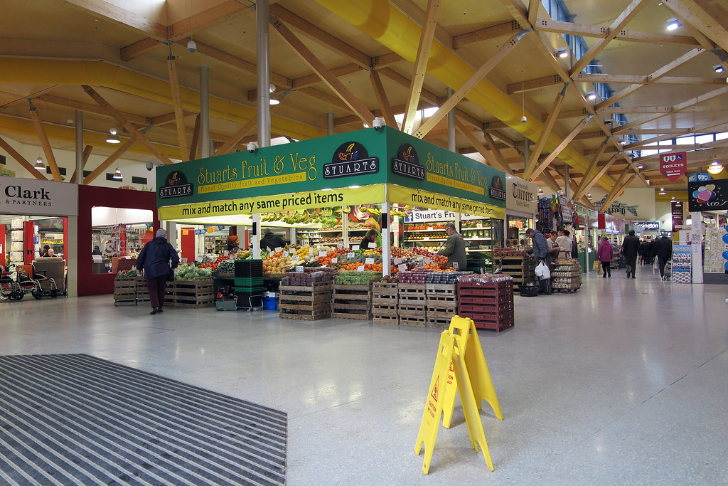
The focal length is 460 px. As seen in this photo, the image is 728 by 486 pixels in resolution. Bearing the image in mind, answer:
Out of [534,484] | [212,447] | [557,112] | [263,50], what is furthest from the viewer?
[557,112]

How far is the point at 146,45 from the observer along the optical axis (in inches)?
412

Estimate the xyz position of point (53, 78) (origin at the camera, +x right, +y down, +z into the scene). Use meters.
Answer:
(-6.84, -3.62, 10.20)

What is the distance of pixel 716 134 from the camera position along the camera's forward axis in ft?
76.1

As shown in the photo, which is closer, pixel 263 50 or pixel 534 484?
pixel 534 484

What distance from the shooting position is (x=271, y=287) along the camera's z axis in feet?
32.3

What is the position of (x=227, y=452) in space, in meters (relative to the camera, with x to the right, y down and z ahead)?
(-0.83, 1.28, 2.83)

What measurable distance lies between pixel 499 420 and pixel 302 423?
139 centimetres

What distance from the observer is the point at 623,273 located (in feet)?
69.5

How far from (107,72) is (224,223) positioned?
516cm

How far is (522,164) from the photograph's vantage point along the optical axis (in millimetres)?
26562

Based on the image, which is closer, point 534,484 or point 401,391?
point 534,484

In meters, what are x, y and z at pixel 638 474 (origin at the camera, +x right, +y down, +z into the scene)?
(1.45, 1.22, 2.45)

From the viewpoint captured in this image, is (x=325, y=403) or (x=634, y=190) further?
(x=634, y=190)

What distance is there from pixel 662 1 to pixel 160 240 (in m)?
10.6

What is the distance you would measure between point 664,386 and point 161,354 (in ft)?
17.2

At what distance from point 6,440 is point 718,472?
4.29 meters

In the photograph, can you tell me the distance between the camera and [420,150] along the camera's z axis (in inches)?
360

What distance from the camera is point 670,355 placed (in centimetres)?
504

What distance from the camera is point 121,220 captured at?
1595cm

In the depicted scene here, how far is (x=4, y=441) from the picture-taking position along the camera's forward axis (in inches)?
120

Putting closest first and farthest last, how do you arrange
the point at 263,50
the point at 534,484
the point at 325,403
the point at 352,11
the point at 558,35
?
the point at 534,484
the point at 325,403
the point at 352,11
the point at 263,50
the point at 558,35

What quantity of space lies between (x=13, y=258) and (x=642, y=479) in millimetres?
19299
